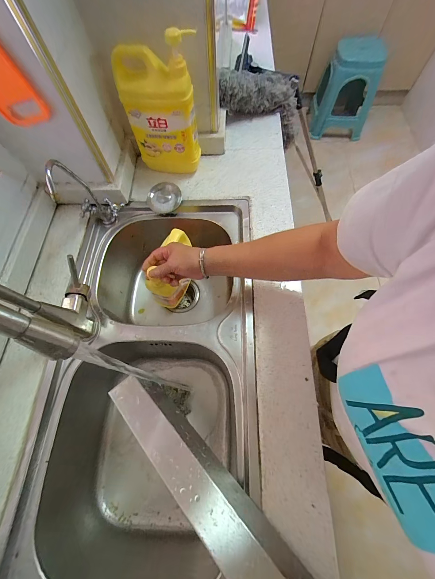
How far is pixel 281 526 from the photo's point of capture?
350mm

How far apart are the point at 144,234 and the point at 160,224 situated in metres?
0.070

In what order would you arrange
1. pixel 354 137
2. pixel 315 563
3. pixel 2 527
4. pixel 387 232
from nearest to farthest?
1. pixel 387 232
2. pixel 315 563
3. pixel 2 527
4. pixel 354 137

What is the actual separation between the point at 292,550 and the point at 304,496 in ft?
0.217

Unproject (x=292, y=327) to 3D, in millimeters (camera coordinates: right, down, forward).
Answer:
(143, 72, 460)

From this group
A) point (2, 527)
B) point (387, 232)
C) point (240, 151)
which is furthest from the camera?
point (240, 151)

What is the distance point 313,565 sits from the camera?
1.090 ft

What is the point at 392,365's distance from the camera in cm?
19.7

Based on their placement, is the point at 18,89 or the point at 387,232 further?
the point at 18,89

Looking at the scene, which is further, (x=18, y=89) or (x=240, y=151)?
(x=240, y=151)

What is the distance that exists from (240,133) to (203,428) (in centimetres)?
81.4

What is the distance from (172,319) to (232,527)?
18.88 inches

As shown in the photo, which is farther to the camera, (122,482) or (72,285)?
(122,482)

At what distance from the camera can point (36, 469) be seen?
41.8 cm

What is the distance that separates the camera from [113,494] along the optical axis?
53.8 centimetres

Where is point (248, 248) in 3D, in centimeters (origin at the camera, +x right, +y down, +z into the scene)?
(5.1, -6.9, 40.6)

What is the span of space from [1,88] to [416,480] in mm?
713

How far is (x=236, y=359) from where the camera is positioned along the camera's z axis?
1.512ft

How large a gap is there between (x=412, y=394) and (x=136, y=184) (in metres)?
0.687

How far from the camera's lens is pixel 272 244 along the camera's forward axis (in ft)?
1.261

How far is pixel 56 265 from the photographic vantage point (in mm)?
560

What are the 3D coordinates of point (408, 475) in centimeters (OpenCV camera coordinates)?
(14.8, 14.4, 18.8)

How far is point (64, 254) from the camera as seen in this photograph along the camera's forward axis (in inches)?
22.37
